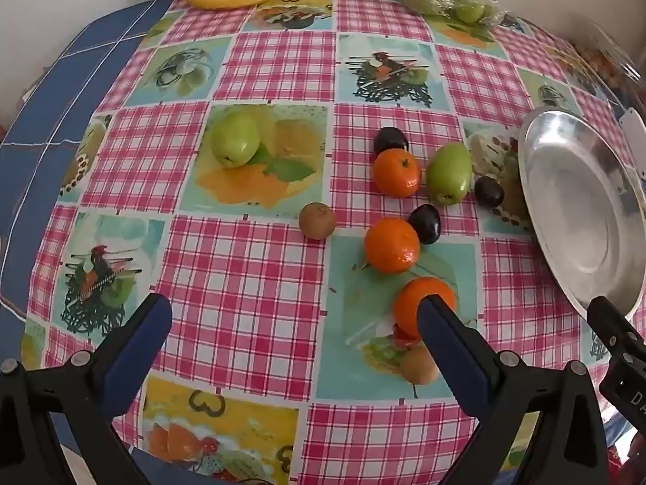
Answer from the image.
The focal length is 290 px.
Input: Suppose a camera move to centre the large green fruit near (450, 170) is too small. Which side of centre will the large green fruit near (450, 170) still be on, right or left?
[A] right
[B] left
Output: [A] right
Input: If you cut the photo in half but wanted to keep the large green fruit near (450, 170), which half would you keep, left or right?
[A] right
[B] left
Output: [A] right
